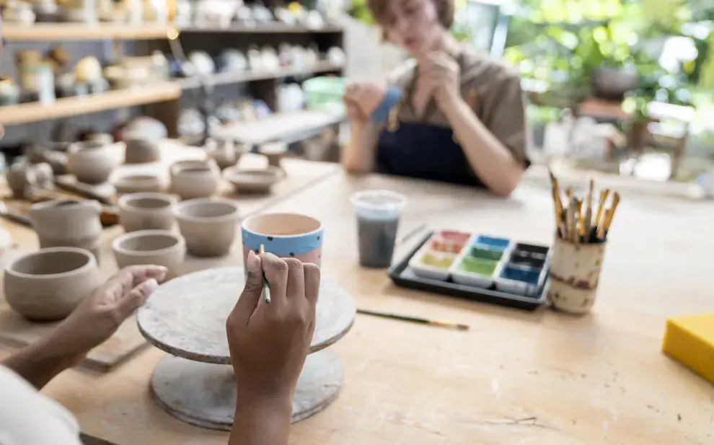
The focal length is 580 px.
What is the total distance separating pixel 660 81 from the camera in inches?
191

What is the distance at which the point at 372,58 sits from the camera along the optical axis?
219 inches

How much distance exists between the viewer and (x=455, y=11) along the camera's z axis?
87.0 inches

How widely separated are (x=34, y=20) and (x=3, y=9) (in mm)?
181

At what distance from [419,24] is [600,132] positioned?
3.55 m

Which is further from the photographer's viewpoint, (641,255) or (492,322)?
(641,255)

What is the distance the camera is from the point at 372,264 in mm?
1293

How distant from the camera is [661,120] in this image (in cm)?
474

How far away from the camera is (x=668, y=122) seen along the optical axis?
4.88 meters

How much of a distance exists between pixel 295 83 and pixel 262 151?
328cm

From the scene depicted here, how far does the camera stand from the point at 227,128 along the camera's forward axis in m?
4.12

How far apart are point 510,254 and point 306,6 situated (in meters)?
4.25

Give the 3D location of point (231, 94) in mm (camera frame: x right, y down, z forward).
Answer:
(-1013, -1033, 4684)

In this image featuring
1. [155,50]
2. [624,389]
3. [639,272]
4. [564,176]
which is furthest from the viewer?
[564,176]

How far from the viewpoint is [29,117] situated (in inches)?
101

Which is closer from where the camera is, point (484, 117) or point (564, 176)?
point (484, 117)

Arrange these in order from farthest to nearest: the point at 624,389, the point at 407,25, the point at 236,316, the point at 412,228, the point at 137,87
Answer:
the point at 137,87, the point at 407,25, the point at 412,228, the point at 624,389, the point at 236,316

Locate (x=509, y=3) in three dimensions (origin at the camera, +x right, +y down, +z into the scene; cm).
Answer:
(142, -205, 540)

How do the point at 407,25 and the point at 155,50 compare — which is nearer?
the point at 407,25

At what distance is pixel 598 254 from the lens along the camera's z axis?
3.50ft

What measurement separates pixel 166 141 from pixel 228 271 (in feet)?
5.54

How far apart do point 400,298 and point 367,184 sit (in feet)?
2.87

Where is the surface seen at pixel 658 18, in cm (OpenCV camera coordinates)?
(245, -166, 471)
